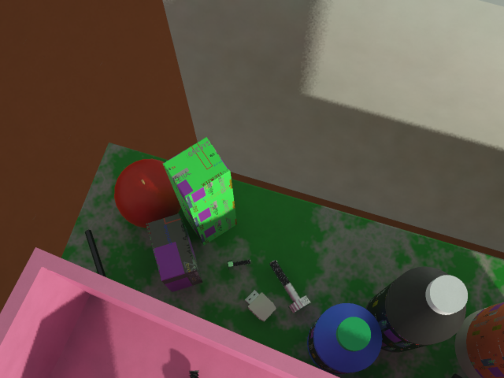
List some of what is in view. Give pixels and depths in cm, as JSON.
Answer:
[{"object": "bottle", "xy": [345, 339], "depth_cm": 56.1}, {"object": "box", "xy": [174, 253], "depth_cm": 64.1}]

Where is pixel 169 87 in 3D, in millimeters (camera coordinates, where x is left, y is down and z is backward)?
(199, -245, -1510)

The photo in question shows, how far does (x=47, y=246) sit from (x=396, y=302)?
1.028 metres

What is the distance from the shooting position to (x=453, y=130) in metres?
0.927

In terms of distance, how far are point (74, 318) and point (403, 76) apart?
514 mm

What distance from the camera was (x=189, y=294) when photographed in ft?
2.320

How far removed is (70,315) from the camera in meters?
0.667

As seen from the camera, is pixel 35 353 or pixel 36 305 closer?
pixel 36 305

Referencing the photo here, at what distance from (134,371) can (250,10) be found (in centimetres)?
46.0

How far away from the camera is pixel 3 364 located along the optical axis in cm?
54.7

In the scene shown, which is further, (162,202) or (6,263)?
(6,263)

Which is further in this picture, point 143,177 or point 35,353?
point 143,177

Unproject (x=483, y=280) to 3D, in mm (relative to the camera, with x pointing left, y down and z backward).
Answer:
(-263, 104, -709)

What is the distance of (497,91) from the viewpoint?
0.797m

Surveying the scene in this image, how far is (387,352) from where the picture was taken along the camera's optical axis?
686mm

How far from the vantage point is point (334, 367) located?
591 mm

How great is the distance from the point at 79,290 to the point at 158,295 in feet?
0.292

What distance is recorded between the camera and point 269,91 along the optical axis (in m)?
0.996
